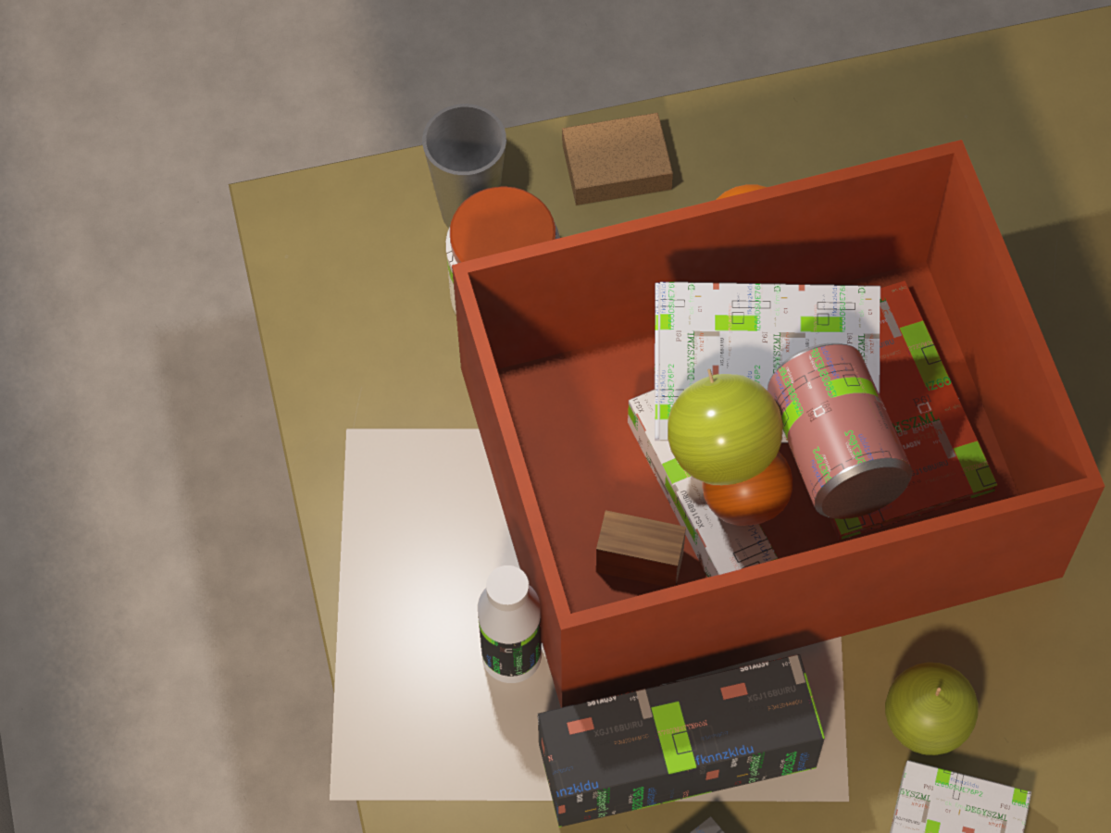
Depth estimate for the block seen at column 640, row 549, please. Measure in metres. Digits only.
1.88
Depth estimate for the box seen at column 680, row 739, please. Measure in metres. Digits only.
1.79
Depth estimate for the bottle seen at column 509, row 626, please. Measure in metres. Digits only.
1.79
